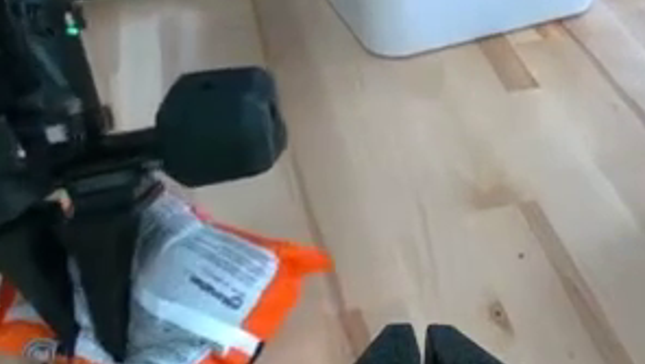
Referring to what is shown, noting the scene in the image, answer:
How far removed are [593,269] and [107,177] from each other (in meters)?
0.23

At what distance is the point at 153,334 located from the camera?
27.1 centimetres

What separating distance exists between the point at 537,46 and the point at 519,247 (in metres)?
0.19

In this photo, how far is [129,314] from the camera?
272mm

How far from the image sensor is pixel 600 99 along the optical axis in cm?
43.6

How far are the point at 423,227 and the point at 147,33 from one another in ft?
0.89

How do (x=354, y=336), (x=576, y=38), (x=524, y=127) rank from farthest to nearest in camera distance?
(x=576, y=38), (x=524, y=127), (x=354, y=336)

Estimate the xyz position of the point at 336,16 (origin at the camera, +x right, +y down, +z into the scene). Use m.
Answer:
(0.011, -0.119, 0.527)

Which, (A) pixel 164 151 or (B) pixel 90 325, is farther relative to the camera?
(B) pixel 90 325

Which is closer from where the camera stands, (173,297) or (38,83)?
(38,83)

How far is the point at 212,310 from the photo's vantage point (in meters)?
0.27

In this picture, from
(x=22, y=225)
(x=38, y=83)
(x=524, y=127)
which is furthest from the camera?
(x=524, y=127)

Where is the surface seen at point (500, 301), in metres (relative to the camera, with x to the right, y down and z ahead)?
(0.083, 0.056, 0.323)

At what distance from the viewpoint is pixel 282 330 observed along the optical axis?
12.52 inches

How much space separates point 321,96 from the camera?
0.45 meters

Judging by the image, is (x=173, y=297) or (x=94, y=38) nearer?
(x=173, y=297)

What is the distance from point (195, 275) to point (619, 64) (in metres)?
0.33

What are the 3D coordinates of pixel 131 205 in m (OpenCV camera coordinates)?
(-0.068, 0.009, 0.261)

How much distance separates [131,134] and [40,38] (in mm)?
46

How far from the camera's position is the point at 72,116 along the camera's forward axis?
25.3cm

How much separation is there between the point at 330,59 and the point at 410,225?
16.3cm

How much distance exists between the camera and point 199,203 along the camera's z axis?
0.39 metres

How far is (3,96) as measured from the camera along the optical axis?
0.22 meters
